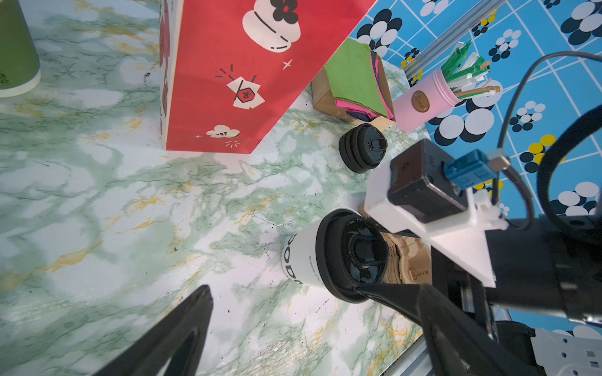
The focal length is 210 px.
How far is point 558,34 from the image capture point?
54.8 centimetres

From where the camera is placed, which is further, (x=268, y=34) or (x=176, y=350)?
(x=268, y=34)

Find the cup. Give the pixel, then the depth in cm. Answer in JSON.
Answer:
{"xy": [303, 257], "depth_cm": 23.2}

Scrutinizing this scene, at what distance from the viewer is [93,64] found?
0.248 m

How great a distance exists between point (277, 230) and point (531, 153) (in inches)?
28.74

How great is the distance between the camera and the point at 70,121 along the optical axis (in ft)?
0.722

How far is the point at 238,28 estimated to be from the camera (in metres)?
0.143

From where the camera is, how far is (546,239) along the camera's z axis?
12.9cm

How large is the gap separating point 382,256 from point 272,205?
0.558ft

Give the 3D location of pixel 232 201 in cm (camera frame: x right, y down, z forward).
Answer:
(-11.0, 3.5, 28.7)

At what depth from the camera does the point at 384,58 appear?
0.774 meters

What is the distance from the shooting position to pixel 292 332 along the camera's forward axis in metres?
0.273

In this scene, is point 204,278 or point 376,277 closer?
point 376,277

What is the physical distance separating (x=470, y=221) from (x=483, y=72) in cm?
57.4

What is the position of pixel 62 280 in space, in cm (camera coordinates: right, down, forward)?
(-21.9, 8.6, 18.4)

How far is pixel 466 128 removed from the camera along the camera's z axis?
710 mm

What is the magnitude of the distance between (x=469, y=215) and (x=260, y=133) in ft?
0.762

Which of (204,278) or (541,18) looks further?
(541,18)
